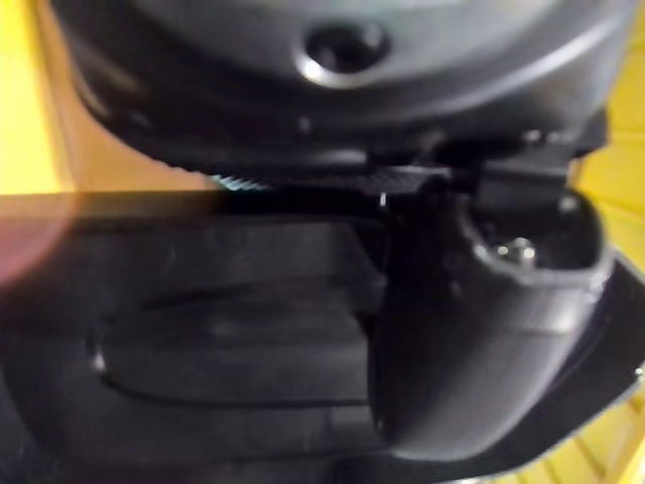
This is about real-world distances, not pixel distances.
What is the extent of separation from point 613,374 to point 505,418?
4.72 inches

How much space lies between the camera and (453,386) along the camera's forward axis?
0.061 metres

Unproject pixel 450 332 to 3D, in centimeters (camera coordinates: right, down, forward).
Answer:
(2.2, 1.4, 5.7)

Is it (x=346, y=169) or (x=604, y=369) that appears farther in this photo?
(x=604, y=369)

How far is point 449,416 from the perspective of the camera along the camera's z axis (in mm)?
67

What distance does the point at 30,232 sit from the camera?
9.1 cm

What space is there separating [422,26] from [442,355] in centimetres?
5.5

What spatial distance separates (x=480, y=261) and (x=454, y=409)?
0.036 meters

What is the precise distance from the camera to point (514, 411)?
0.201ft

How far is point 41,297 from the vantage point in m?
0.103

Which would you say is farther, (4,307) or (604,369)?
(604,369)

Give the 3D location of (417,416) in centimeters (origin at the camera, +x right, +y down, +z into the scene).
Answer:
(1.9, 3.8, 7.2)

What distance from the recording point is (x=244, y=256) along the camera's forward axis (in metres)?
0.099

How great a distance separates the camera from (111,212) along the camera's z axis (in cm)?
9.2

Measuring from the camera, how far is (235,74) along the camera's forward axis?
0.041 meters

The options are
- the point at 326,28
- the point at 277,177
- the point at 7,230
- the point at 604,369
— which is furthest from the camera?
the point at 604,369

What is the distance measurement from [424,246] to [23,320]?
0.460 feet

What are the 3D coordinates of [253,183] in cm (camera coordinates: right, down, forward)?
(-2.3, -2.1, 8.4)

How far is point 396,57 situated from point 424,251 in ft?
0.121

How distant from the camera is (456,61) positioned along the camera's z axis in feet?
0.132

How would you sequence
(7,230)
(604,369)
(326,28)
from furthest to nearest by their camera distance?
(604,369)
(7,230)
(326,28)

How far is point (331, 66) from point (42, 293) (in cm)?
12.4

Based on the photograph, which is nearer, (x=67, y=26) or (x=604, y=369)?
(x=67, y=26)
